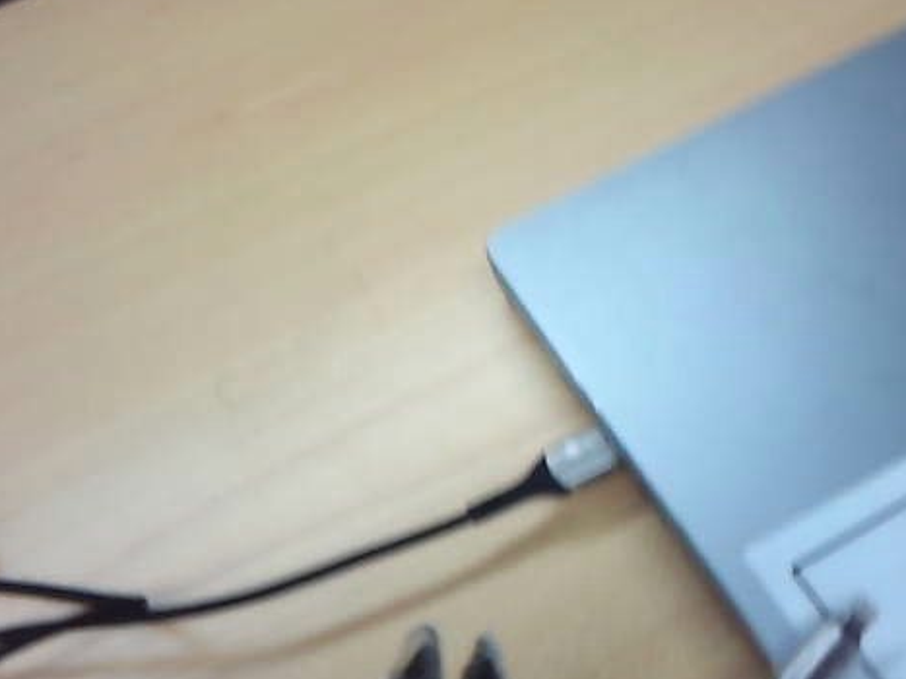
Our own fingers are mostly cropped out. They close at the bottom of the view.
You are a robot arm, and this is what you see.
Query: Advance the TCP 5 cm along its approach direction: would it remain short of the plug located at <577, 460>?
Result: yes
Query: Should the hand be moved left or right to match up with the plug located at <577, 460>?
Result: right
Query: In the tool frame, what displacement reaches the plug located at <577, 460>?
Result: 1.9 cm right, then 6.3 cm down, then 11.8 cm forward
